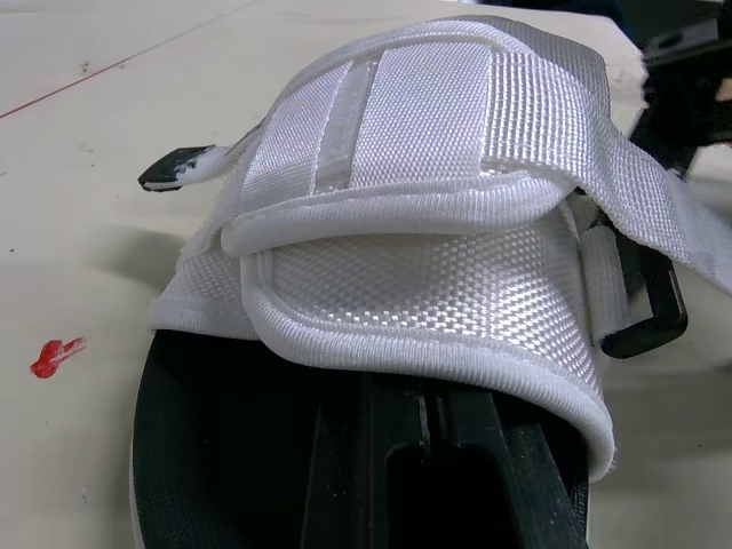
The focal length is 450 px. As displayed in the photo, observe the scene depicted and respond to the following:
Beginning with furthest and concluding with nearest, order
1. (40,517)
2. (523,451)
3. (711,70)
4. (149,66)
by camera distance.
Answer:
(149,66), (711,70), (40,517), (523,451)

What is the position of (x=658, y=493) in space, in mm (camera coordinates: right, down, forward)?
(62, 47, 95)

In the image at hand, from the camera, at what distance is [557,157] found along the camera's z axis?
0.07 m

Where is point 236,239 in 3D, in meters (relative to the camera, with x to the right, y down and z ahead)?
(-0.024, -0.007, 0.081)

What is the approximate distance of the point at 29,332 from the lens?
11.7 centimetres

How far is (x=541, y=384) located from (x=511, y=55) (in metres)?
0.06

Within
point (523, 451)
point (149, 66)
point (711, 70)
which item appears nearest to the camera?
point (523, 451)

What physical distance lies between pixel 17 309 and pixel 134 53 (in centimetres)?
22.6

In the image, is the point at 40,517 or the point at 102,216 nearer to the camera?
the point at 40,517

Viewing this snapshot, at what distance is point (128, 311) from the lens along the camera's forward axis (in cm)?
12.5

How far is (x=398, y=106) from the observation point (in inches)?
3.13

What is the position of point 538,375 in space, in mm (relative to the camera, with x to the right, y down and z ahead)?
(25, 15, 65)

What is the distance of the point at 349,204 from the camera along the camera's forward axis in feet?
0.23

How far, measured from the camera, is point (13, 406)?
101mm

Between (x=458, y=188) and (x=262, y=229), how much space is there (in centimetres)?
3.3

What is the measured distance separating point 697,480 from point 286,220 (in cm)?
10.5

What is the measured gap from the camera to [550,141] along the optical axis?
0.237 feet

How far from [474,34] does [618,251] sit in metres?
0.05

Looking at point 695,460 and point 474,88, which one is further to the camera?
point 695,460

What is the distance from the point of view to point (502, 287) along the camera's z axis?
0.07 m

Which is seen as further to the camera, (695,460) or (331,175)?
(695,460)

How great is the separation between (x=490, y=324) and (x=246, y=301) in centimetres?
4.1

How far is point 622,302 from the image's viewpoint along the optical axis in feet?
0.29
